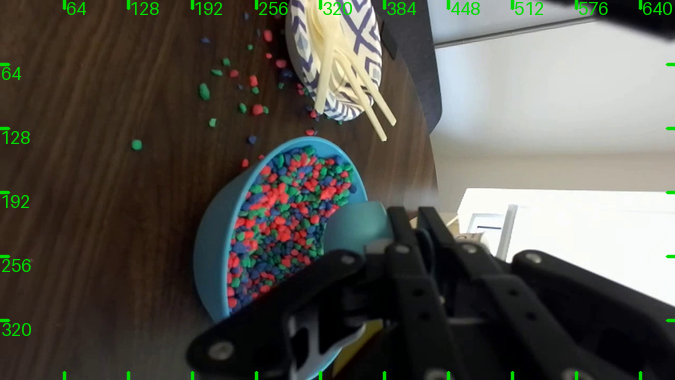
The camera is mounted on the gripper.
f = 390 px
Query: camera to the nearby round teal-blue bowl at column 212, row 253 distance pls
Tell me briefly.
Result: Roughly 22.5 cm.
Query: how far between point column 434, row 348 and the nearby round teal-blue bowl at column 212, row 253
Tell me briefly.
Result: Roughly 17.5 cm.
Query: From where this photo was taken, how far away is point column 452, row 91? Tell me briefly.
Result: Point column 452, row 91 sits about 185.2 cm away.
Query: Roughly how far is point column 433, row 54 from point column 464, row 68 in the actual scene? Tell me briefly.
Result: My estimate is 24.9 cm.
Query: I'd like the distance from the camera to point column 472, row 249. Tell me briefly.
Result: Close to 12.8 cm.
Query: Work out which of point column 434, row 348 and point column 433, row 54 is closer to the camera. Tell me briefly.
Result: I'd say point column 434, row 348.
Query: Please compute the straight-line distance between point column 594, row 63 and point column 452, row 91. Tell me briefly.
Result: Around 56.9 cm, point to point.
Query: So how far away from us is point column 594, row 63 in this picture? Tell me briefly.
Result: Point column 594, row 63 sits about 152.5 cm away.
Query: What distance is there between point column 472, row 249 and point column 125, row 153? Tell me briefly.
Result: Best guess: 20.2 cm.
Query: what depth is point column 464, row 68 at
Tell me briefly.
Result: Depth: 177.1 cm.
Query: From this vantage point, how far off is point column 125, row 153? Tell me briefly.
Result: Looks like 22.8 cm.
